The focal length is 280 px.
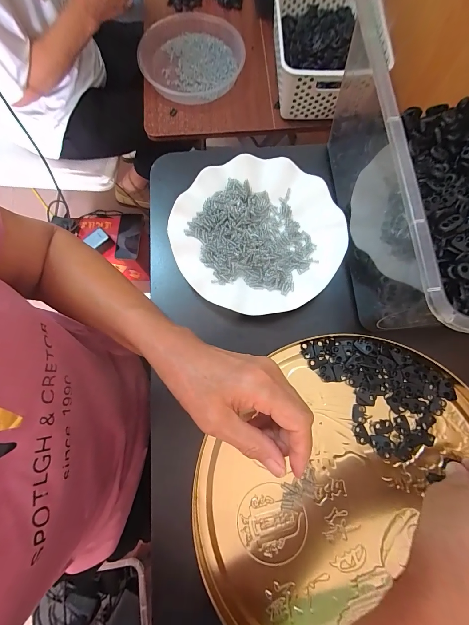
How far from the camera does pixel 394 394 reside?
0.28 metres

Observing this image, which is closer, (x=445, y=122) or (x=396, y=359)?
(x=396, y=359)

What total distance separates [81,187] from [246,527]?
3.037 ft

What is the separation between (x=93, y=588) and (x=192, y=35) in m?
1.24

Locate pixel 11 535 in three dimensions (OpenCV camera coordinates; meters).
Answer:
(-0.140, 0.140, 0.177)

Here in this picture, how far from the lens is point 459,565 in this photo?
165 mm

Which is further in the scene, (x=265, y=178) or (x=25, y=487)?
(x=265, y=178)

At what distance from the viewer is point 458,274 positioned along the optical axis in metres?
0.26

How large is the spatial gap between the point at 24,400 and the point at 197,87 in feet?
2.38

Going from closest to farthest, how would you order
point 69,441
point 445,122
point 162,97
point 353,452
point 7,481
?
point 7,481 < point 69,441 < point 353,452 < point 445,122 < point 162,97

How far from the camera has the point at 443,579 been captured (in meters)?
0.16

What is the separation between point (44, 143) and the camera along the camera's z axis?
755 millimetres

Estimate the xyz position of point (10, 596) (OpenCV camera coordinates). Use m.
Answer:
(-0.134, 0.170, 0.168)

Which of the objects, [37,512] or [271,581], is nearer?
[37,512]

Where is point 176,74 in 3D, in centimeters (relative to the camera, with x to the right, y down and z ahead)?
(-13.7, -56.3, 66.4)

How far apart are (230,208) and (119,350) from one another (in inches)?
9.87

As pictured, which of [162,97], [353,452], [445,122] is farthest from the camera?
[162,97]

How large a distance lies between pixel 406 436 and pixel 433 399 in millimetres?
47

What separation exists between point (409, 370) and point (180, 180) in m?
0.34

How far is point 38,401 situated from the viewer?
8.37 inches

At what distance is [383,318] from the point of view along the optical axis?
10.15 inches

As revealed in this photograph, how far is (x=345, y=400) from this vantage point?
0.933 feet

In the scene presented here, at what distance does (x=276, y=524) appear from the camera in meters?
0.26
